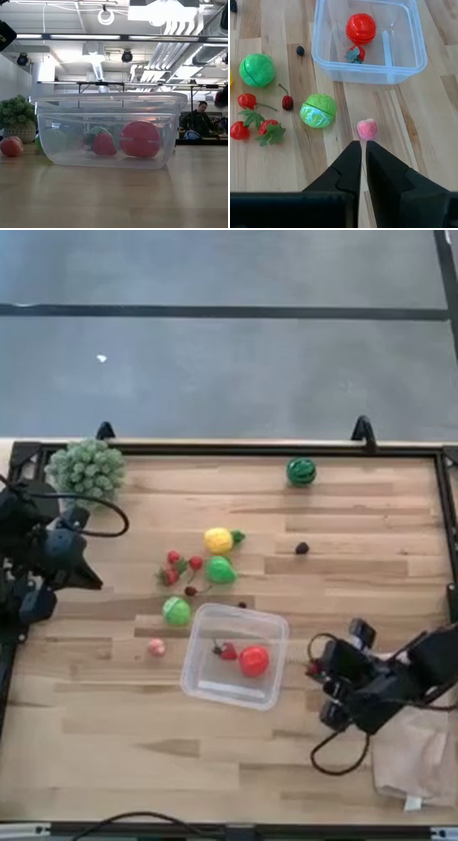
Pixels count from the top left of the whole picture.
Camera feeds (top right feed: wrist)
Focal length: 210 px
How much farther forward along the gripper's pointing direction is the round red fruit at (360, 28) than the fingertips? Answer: 29.1 cm.
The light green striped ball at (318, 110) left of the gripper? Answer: Yep.
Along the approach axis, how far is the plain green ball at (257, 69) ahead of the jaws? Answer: 20.9 cm.
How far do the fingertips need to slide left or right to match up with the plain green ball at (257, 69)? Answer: Left: 14.5 cm.
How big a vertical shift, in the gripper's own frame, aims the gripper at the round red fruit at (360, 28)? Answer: Up: 7.8 cm.
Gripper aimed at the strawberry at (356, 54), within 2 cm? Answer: Nope.
